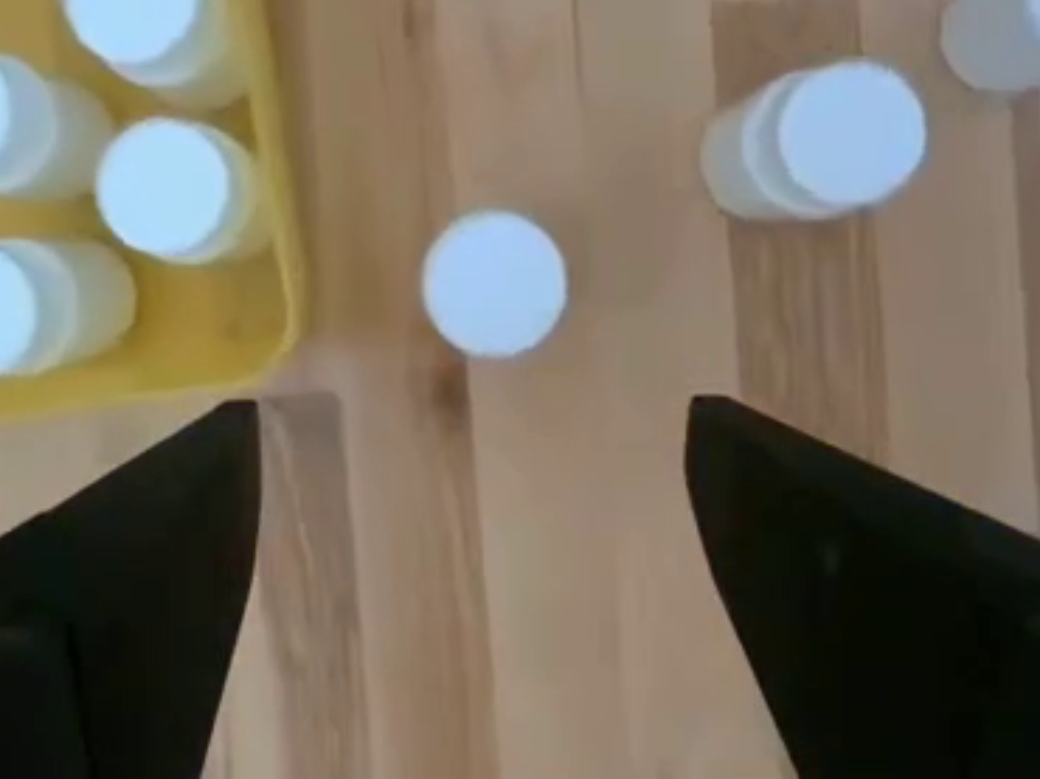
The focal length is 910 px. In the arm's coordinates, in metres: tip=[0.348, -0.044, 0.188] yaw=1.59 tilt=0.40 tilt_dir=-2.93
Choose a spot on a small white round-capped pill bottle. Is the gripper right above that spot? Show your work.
Small white round-capped pill bottle: pixel (816, 147)
Spot straight below the gripper: (480, 363)
Error right in the image ≈ 0.083 m
Error up in the image ≈ 0.056 m
Image right, in the arm's axes = (cos(yaw), sin(yaw)) = (cos(1.59), sin(1.59)) = (-0.019, 1.000)
Image up, in the arm's axes = (-sin(yaw), cos(yaw)) = (-1.000, -0.019)
Move = error right × image right + error up × image up = 0.083 × (-0.019, 1.000) + 0.056 × (-1.000, -0.019) = (-0.058, 0.082) m
Target = tip + move = (0.348, -0.044) + (-0.058, 0.082) = (0.290, 0.038) m
Distance to move = √((-0.058)² + 0.082²) = 0.100 m
Lined up (within 0.02 m)? 0.100 ≥ 0.02, so no
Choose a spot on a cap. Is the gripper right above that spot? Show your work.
Cap: pixel (496, 274)
Spot straight below the gripper: (480, 363)
Error right in the image ≈ 0.004 m
Error up in the image ≈ 0.026 m
Image right, in the arm's axes = (cos(yaw), sin(yaw)) = (cos(1.59), sin(1.59)) = (-0.019, 1.000)
Image up, in the arm's axes = (-sin(yaw), cos(yaw)) = (-1.000, -0.019)
Move = error right × image right + error up × image up = 0.004 × (-0.019, 1.000) + 0.026 × (-1.000, -0.019) = (-0.026, 0.004) m
Target = tip + move = (0.348, -0.044) + (-0.026, 0.004) = (0.322, -0.040) m
Distance to move = √((-0.026)² + 0.004²) = 0.026 m
Lined up (within 0.02 m)? 0.026 ≥ 0.02, so no
